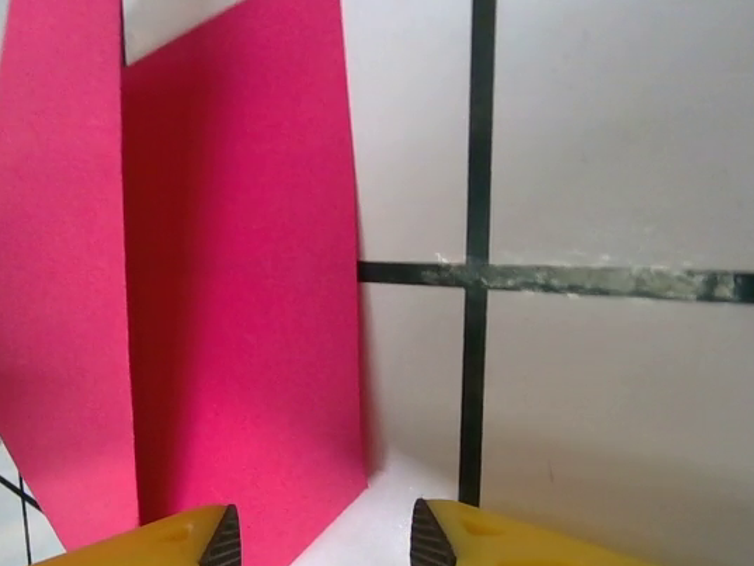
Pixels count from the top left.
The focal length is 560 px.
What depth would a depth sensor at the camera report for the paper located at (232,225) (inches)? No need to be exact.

5 inches.

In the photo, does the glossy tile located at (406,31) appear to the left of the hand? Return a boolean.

False

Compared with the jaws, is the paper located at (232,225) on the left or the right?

Left.

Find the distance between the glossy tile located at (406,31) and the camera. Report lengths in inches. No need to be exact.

4 inches.

